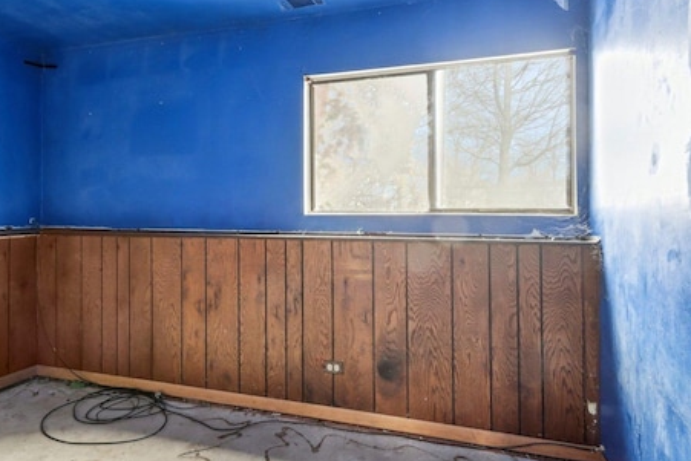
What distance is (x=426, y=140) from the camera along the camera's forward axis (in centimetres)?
285

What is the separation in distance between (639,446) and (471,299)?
955 millimetres

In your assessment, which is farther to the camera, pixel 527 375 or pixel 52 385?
pixel 52 385

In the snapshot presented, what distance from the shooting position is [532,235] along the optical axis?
8.75 feet

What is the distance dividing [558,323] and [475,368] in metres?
0.46

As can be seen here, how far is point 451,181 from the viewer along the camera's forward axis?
9.30 feet

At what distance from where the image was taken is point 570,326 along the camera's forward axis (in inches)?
97.9

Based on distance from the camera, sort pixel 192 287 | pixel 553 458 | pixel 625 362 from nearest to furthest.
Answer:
pixel 625 362
pixel 553 458
pixel 192 287

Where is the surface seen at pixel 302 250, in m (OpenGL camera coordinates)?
(-0.25, -0.11, -2.86)

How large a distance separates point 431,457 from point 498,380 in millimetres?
502

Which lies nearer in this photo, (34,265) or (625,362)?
(625,362)

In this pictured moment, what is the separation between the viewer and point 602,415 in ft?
7.92

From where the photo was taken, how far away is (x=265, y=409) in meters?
2.93

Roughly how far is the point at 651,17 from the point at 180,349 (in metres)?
2.87

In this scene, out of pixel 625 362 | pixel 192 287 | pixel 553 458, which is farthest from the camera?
pixel 192 287

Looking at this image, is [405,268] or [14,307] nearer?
[405,268]

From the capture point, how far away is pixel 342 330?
9.21 ft

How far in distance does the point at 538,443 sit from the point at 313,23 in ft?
8.52

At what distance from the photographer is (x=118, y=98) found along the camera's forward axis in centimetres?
339

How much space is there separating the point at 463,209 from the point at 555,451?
1.26 meters

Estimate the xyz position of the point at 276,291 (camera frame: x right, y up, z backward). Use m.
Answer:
(-0.41, -0.36, -2.91)

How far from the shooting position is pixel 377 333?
9.01 ft

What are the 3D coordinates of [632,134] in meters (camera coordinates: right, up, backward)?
(0.99, 0.34, -1.81)
